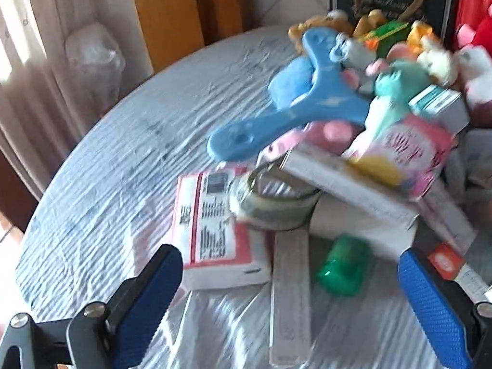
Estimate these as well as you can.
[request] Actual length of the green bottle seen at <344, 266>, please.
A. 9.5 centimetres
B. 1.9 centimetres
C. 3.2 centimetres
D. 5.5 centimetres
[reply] D
